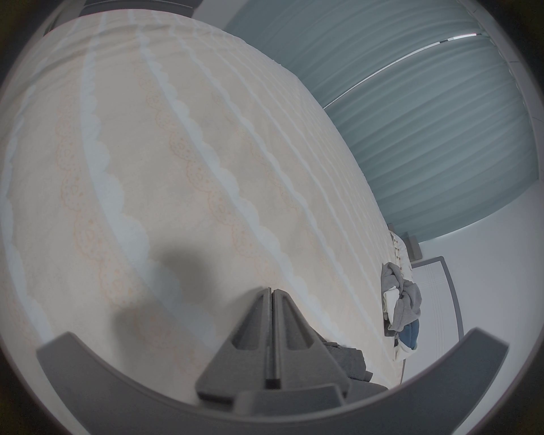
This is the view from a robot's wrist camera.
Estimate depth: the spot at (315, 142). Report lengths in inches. 13 inches
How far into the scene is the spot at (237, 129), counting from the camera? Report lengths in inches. 6 inches
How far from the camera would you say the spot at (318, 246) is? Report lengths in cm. 17 centimetres
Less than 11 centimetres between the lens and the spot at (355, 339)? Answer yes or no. no
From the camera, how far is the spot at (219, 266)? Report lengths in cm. 9 centimetres
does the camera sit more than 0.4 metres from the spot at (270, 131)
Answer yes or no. no
